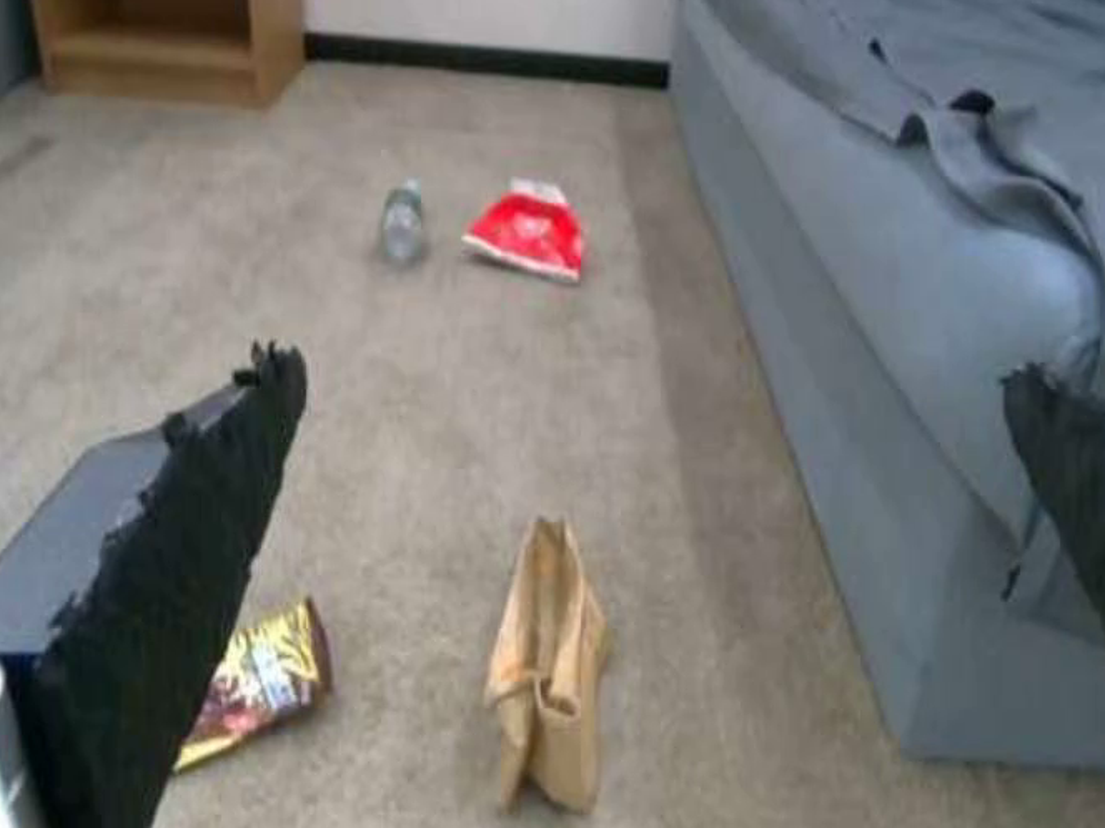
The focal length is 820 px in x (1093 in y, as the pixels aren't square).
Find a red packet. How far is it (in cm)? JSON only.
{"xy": [528, 228], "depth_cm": 112.0}
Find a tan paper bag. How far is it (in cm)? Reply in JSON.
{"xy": [561, 710], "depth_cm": 51.0}
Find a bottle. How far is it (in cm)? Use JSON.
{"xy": [406, 211], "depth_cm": 108.6}
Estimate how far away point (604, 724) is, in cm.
58.7
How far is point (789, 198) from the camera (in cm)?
81.5
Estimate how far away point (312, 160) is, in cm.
137.6
